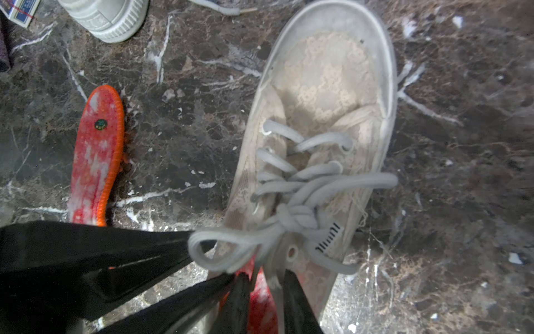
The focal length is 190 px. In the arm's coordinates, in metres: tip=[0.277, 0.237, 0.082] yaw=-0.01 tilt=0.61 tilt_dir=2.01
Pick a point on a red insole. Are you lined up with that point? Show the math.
Red insole: pixel (262, 301)
Where the gripper would land if lowered vertically: (267, 275)
Error right in the image ≈ -0.004 m
Error up in the image ≈ -0.015 m
Image right, in the arm's axes = (cos(yaw), sin(yaw)) = (cos(-0.01), sin(-0.01)) = (1.000, -0.010)
Image up, in the arm's axes = (-sin(yaw), cos(yaw)) = (0.010, 1.000)
Move = error right × image right + error up × image up = -0.004 × (1.000, -0.010) + (-0.015) × (0.010, 1.000) = (-0.004, -0.015) m
New position = tip + move = (0.277, 0.237) + (-0.004, -0.015) = (0.273, 0.222) m
Length of the move = √((-0.004)² + (-0.015)²) = 0.016 m
Lined up (within 0.02 m)? 0.016 < 0.02, so yes
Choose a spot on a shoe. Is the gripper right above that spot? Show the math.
Shoe: pixel (323, 94)
Where the gripper would land if lowered vertically: (267, 275)
Error right in the image ≈ 0.030 m
Error up in the image ≈ 0.100 m
Image right, in the arm's axes = (cos(yaw), sin(yaw)) = (cos(-0.01), sin(-0.01)) = (1.000, -0.010)
Image up, in the arm's axes = (-sin(yaw), cos(yaw)) = (0.010, 1.000)
Move = error right × image right + error up × image up = 0.030 × (1.000, -0.010) + 0.100 × (0.010, 1.000) = (0.031, 0.100) m
New position = tip + move = (0.277, 0.237) + (0.031, 0.100) = (0.308, 0.337) m
Length of the move = √(0.031² + 0.100²) = 0.105 m
Lined up (within 0.02 m)? 0.105 ≥ 0.02, so no
